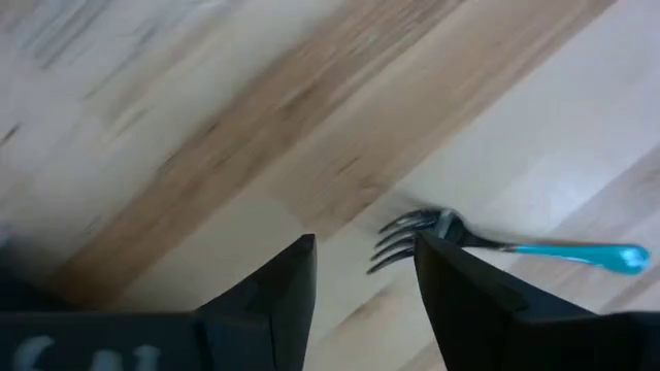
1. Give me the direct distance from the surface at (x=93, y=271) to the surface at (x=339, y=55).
~12.8 centimetres
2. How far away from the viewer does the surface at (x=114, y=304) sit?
About 13.8 centimetres.
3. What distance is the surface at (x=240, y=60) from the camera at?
The surface at (x=240, y=60) sits about 11.7 centimetres away.
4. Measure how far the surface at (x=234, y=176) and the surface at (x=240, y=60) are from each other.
They're about 4.4 centimetres apart.
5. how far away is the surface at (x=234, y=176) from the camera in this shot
Its depth is about 13.2 centimetres.
